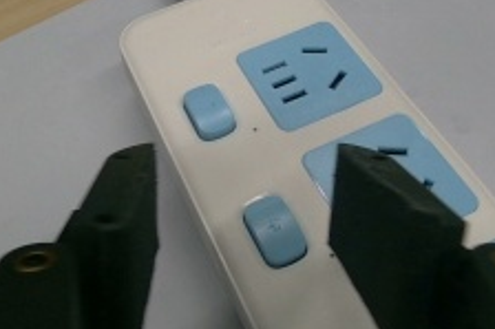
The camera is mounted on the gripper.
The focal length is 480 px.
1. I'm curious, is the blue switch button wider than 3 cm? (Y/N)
N.
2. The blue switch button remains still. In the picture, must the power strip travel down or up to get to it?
down
